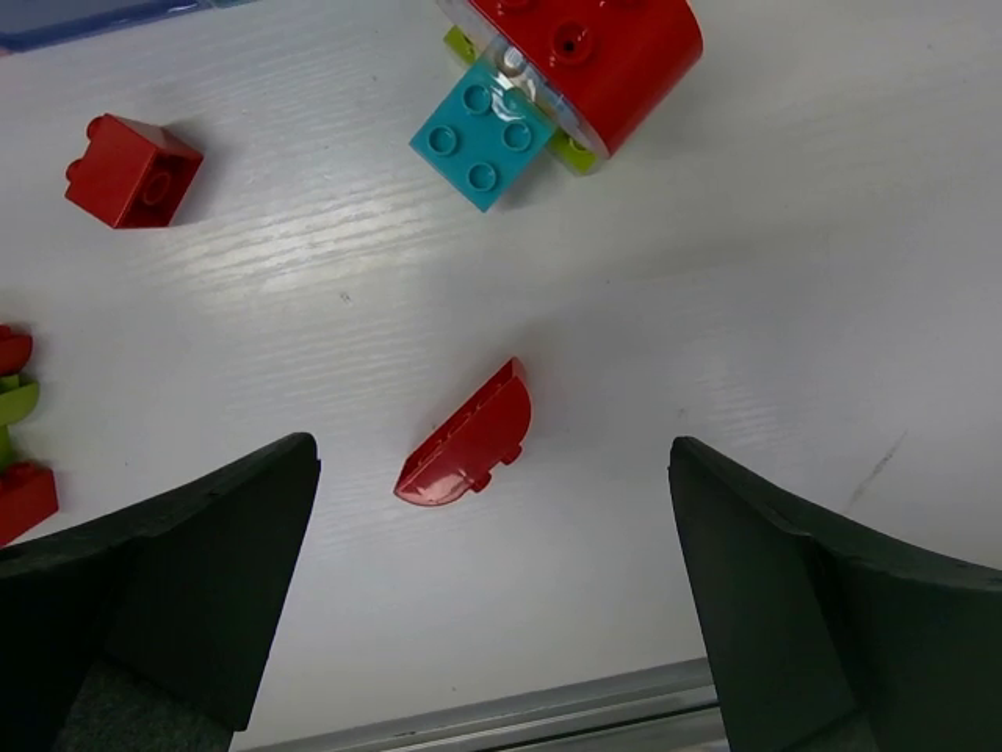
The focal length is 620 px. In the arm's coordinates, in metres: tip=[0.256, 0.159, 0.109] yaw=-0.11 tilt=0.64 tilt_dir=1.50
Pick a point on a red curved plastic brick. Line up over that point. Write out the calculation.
Red curved plastic brick: pixel (454, 462)
Going straight down, the gripper lands at: (505, 381)
Error right in the picture ≈ -0.019 m
Error up in the picture ≈ -0.030 m
Picture right, in the arm's axes = (cos(yaw), sin(yaw)) = (cos(-0.11), sin(-0.11)) = (0.994, -0.110)
Picture up, in the arm's axes = (-sin(yaw), cos(yaw)) = (0.110, 0.994)
Move = error right × picture right + error up × picture up = -0.019 × (0.994, -0.110) + (-0.030) × (0.110, 0.994) = (-0.022, -0.028) m
Goal = tip + move = (0.256, 0.159) + (-0.022, -0.028) = (0.234, 0.131) m
Distance to move = √((-0.022)² + (-0.028)²) = 0.036 m
Lined up before moving (within 0.02 m)? 0.036 ≥ 0.02, so no
